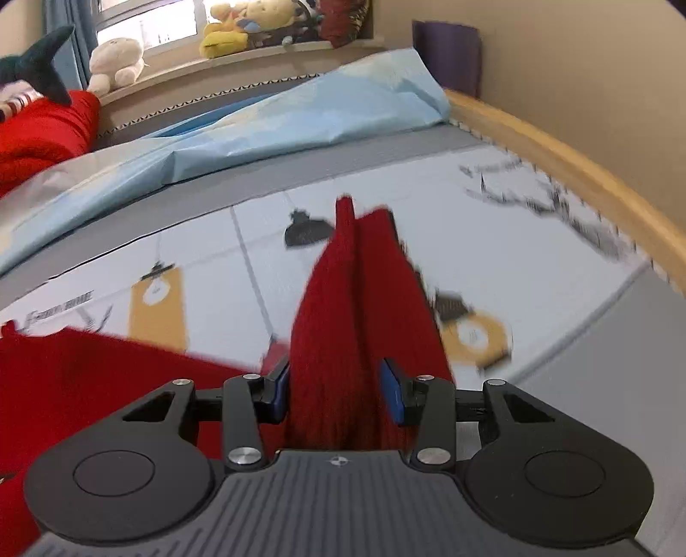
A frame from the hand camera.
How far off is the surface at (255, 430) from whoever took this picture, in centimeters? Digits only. 6.7
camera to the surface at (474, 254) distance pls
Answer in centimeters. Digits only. 28.0
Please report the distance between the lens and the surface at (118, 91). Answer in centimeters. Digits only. 72.1
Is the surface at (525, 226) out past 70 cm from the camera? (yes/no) no
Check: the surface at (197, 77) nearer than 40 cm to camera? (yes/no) no
